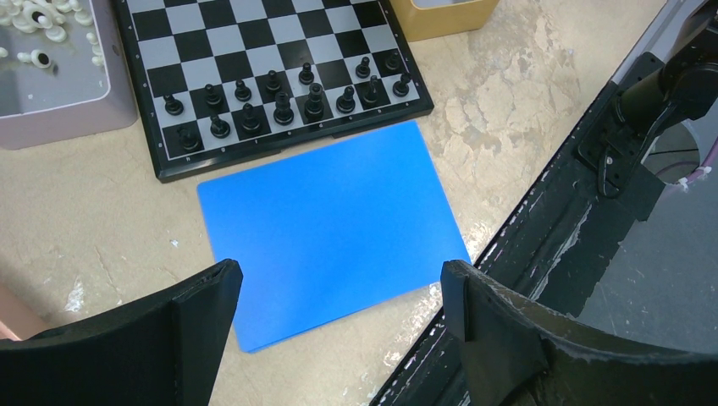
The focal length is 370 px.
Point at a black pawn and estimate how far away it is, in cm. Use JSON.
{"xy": [173, 105], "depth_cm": 33.3}
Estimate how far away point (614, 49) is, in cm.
47.6
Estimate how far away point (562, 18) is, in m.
0.474
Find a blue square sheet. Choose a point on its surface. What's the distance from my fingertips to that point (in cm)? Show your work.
Where the fingertips would meet: at (345, 268), depth ~ 14.8 cm
Blue square sheet: at (333, 223), depth ~ 34.5 cm
Forward = object depth - fingertip depth = 34.5 - 14.8 = 19.7 cm
Right of the fingertips ~ -2.2 cm
Down from the fingertips ~ -0.9 cm
Total distance = sqrt(forward**2 + right**2 + down**2) = sqrt(19.7**2 + (-2.2)**2 + (-0.9)**2) = 19.8 cm
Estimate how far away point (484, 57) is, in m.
0.435
